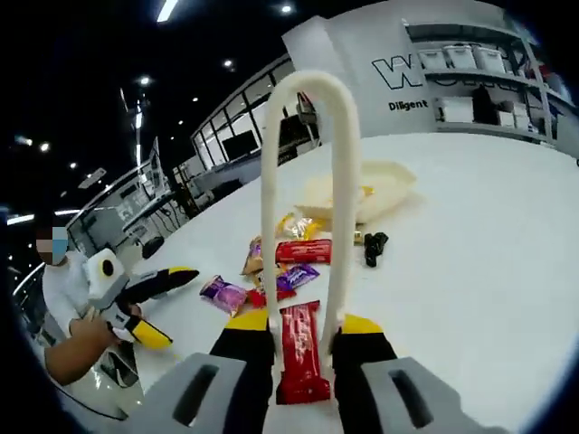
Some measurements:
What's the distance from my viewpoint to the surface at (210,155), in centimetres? Approximately 518 centimetres.
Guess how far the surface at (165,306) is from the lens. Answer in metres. Estimated at 0.22 metres.
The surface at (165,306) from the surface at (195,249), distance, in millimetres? It's about 163 millimetres.
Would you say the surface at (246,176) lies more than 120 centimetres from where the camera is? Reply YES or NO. YES
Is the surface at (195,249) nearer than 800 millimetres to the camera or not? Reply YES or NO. YES
